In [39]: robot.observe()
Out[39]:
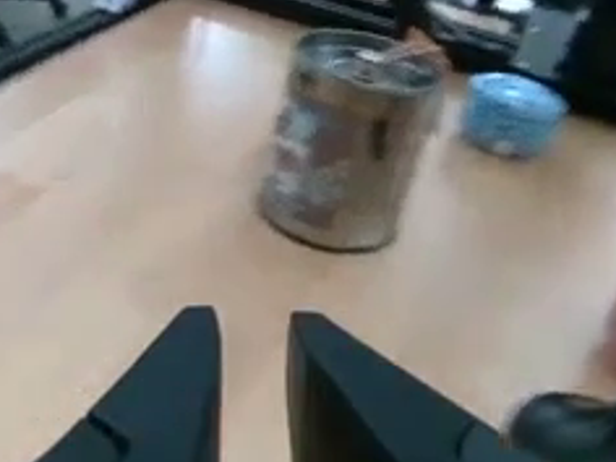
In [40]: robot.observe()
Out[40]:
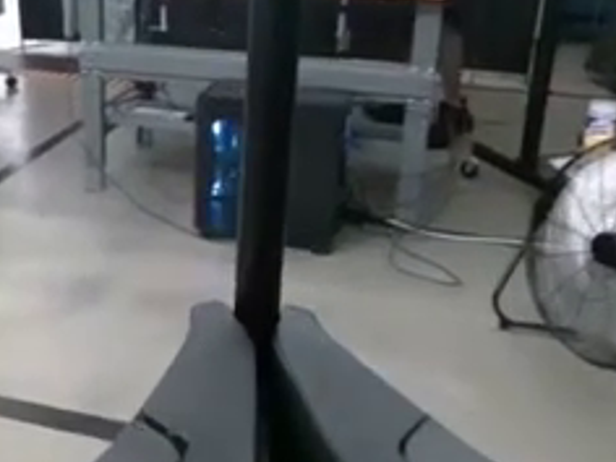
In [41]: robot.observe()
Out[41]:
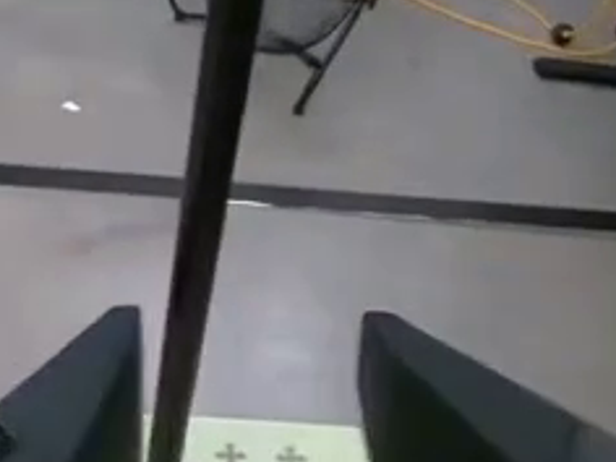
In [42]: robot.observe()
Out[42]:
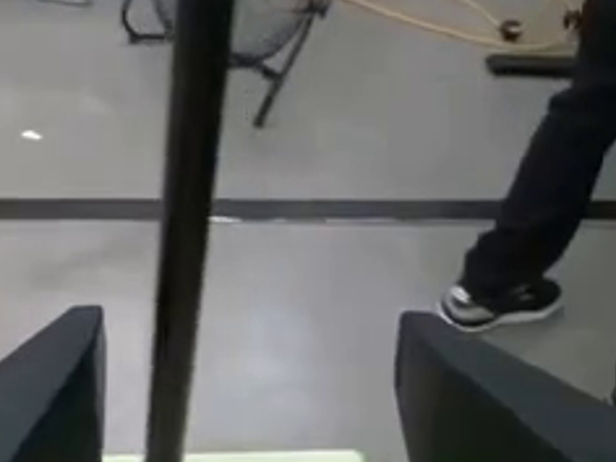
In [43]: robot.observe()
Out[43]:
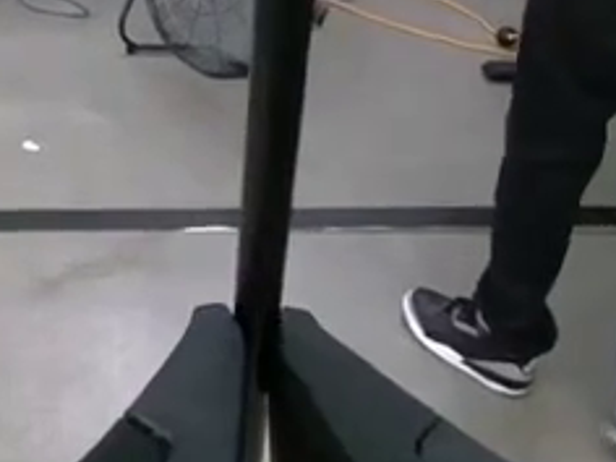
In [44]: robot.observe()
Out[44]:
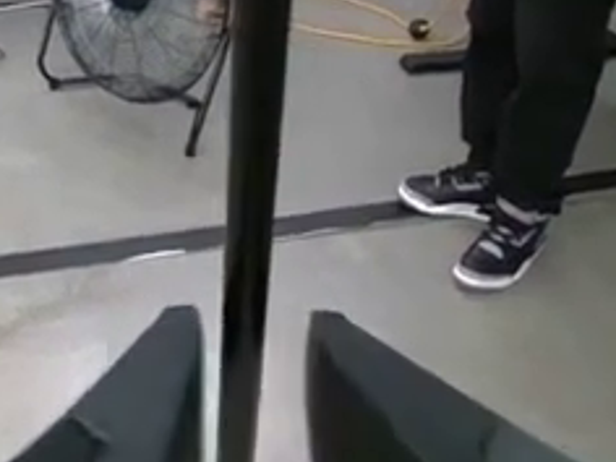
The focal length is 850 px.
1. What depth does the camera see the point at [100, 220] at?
~186.8 cm.
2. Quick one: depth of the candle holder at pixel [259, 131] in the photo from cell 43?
~8.9 cm.
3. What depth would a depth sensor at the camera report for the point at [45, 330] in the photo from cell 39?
~33.7 cm.
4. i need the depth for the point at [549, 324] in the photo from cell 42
~177.3 cm.
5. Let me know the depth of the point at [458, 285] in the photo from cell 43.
~182.7 cm.
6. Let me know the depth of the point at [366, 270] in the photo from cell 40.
~266.3 cm.
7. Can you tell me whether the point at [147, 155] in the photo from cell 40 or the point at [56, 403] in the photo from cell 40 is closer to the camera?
The point at [56, 403] in the photo from cell 40.
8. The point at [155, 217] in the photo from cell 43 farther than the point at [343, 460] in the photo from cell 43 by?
~174.4 cm.
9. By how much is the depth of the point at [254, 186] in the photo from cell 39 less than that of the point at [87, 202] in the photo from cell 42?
131.6 cm.
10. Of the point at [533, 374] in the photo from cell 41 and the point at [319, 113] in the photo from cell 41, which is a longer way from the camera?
The point at [319, 113] in the photo from cell 41.
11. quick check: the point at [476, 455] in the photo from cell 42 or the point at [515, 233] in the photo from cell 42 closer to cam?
The point at [476, 455] in the photo from cell 42.
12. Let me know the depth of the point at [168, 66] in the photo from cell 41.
~216.6 cm.
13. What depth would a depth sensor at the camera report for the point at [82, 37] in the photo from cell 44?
~216.3 cm.
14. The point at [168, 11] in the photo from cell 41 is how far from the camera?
~239.0 cm.
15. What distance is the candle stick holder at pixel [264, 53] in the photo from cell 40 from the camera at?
~9.9 cm.
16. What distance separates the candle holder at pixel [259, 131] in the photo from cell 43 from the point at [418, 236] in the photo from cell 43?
~185.5 cm.
